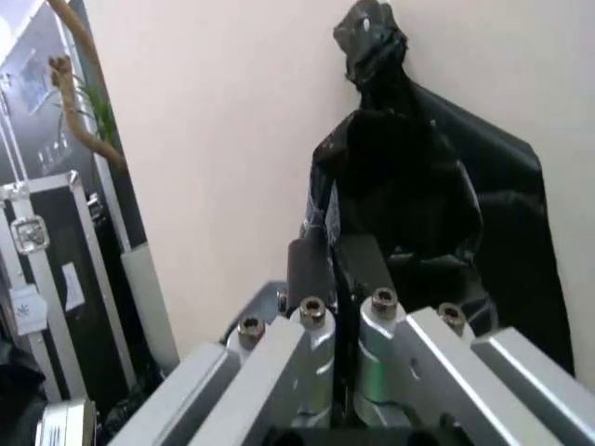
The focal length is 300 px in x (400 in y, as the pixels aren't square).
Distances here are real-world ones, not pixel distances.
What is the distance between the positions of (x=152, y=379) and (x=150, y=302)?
0.226 metres

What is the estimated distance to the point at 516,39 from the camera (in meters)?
0.323

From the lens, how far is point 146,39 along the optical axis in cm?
60.2

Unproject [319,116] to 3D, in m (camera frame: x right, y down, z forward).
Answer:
(0.037, -0.123, 0.453)

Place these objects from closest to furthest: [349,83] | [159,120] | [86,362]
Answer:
[349,83], [159,120], [86,362]

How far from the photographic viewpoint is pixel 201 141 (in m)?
0.580

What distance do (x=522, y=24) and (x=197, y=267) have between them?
604mm

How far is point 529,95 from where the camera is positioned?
326mm

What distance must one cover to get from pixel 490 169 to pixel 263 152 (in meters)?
0.330

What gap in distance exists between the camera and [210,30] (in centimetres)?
52.3

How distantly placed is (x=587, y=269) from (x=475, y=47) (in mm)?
220

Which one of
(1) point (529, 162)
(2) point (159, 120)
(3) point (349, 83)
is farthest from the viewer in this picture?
(2) point (159, 120)

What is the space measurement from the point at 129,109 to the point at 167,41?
168 millimetres

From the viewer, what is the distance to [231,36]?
505mm

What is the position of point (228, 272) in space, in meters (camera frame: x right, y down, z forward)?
(-0.133, 0.070, 0.605)

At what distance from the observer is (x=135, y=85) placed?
64.2cm

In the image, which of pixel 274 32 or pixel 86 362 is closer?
pixel 274 32

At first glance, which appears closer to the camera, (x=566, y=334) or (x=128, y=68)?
(x=566, y=334)

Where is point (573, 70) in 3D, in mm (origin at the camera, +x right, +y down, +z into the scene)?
(285, -120, 306)

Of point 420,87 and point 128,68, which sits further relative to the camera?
point 128,68

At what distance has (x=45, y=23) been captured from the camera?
132.6cm

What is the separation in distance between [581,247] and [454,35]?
0.738 feet

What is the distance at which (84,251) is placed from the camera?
99.9 centimetres
